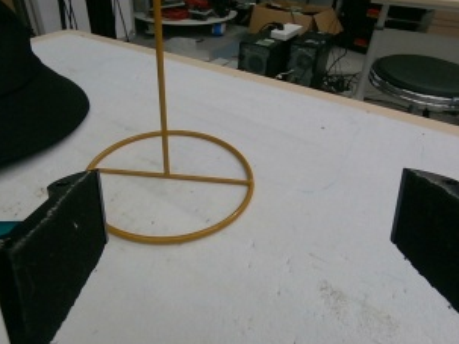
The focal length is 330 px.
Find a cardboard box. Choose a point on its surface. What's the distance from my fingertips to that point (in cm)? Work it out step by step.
Where the fingertips would meet: pixel (239, 185), depth ≈ 11.2 cm
Cardboard box: pixel (314, 17), depth ≈ 234.6 cm
Ahead = object depth - fingertip depth = 234.6 - 11.2 = 223.4 cm
Right of the fingertips ≈ 71.5 cm
Down from the fingertips ≈ -107.1 cm
Distance = sqrt(ahead^2 + right^2 + down^2) = sqrt(223.4^2 + 71.5^2 + (-107.1)^2) = 257.9 cm
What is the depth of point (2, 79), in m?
0.34
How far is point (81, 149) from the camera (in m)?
0.34
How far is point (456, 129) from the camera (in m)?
0.41
